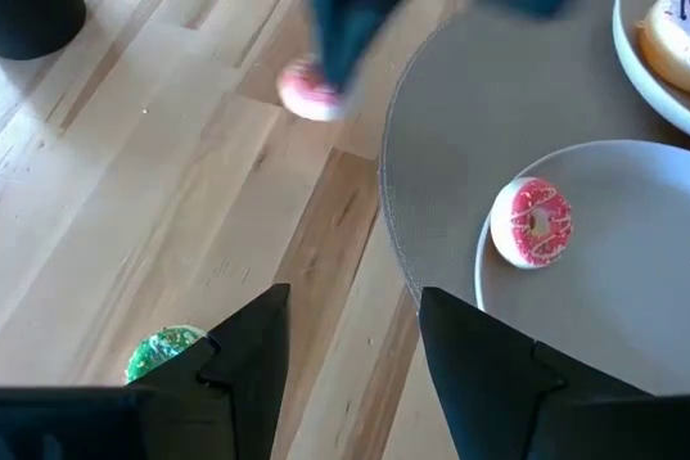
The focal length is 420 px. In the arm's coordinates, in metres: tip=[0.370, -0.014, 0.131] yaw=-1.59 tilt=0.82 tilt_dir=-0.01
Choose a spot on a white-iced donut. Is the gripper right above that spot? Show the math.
White-iced donut: at (685, 49)
Spot straight below the gripper: (348, 381)
Error right in the picture ≈ 0.218 m
Error up in the picture ≈ 0.192 m
Picture right, in the arm's axes = (cos(yaw), sin(yaw)) = (cos(-1.59), sin(-1.59)) = (-0.019, -1.000)
Picture up, in the arm's axes = (-sin(yaw), cos(yaw)) = (1.000, -0.019)
Move = error right · picture right + error up · picture up = 0.218 · (-0.019, -1.000) + 0.192 · (1.000, -0.019) = (0.188, -0.222) m
New position = tip + move = (0.370, -0.014) + (0.188, -0.222) = (0.558, -0.236) m
Distance to move = √(0.188² + (-0.222)²) = 0.291 m
Lined up (within 0.02 m)? 0.291 ≥ 0.02, so no
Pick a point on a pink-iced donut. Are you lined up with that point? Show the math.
Pink-iced donut: at (531, 216)
Spot straight below the gripper: (348, 381)
Error right in the picture ≈ 0.101 m
Error up in the picture ≈ 0.080 m
Picture right, in the arm's axes = (cos(yaw), sin(yaw)) = (cos(-1.59), sin(-1.59)) = (-0.019, -1.000)
Picture up, in the arm's axes = (-sin(yaw), cos(yaw)) = (1.000, -0.019)
Move = error right · picture right + error up · picture up = 0.101 · (-0.019, -1.000) + 0.080 · (1.000, -0.019) = (0.078, -0.103) m
New position = tip + move = (0.370, -0.014) + (0.078, -0.103) = (0.448, -0.117) m
Distance to move = √(0.078² + (-0.103)²) = 0.129 m
Lined up (within 0.02 m)? 0.129 ≥ 0.02, so no
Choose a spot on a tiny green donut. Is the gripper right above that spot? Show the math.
Tiny green donut: at (167, 342)
Spot straight below the gripper: (348, 381)
Error right in the picture ≈ -0.097 m
Error up in the picture ≈ 0.017 m
Picture right, in the arm's axes = (cos(yaw), sin(yaw)) = (cos(-1.59), sin(-1.59)) = (-0.019, -1.000)
Picture up, in the arm's axes = (-sin(yaw), cos(yaw)) = (1.000, -0.019)
Move = error right · picture right + error up · picture up = -0.097 · (-0.019, -1.000) + 0.017 · (1.000, -0.019) = (0.019, 0.097) m
New position = tip + move = (0.370, -0.014) + (0.019, 0.097) = (0.389, 0.083) m
Distance to move = √(0.019² + 0.097²) = 0.099 m
Lined up (within 0.02 m)? 0.099 ≥ 0.02, so no
